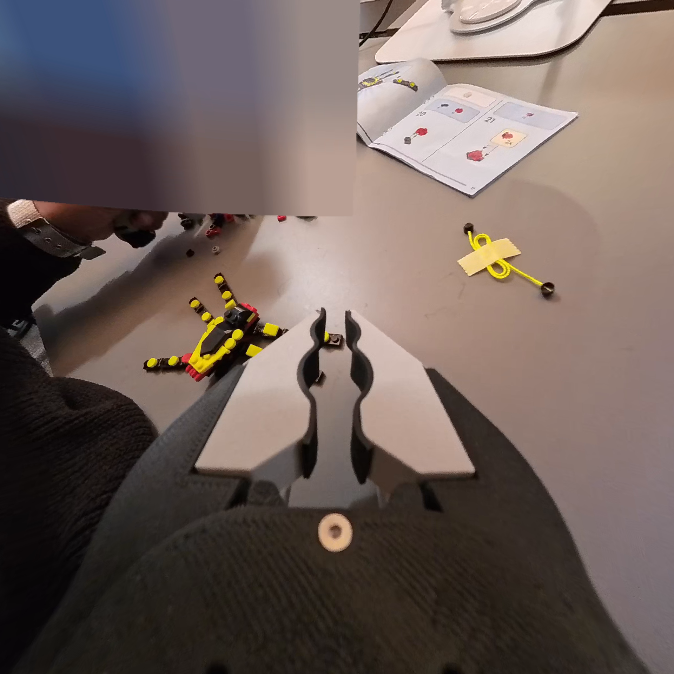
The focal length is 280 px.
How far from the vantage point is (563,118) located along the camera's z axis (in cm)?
21.7

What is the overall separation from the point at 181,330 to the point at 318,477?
180 millimetres

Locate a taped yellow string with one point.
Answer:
(489,255)

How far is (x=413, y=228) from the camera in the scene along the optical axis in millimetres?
218

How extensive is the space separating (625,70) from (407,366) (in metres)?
0.321

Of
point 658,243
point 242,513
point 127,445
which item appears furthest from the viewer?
point 127,445

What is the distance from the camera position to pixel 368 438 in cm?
7.1

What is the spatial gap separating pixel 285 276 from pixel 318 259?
0.032 meters

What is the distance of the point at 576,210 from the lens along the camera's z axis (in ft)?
0.590

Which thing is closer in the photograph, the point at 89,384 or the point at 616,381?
the point at 616,381

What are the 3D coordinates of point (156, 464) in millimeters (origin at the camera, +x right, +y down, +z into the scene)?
(-41, 29, 64)

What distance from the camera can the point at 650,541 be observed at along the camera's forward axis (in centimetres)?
10.8

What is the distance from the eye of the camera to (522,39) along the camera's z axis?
10.85 inches

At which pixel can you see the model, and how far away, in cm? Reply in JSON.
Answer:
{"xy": [218, 339], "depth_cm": 20.0}

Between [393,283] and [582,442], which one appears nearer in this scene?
[582,442]

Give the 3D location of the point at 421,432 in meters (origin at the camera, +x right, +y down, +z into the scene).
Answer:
(0.022, 0.024, 0.072)

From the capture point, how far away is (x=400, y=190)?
0.796 ft

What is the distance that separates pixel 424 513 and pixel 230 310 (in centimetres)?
19.1

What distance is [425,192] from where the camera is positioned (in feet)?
0.760
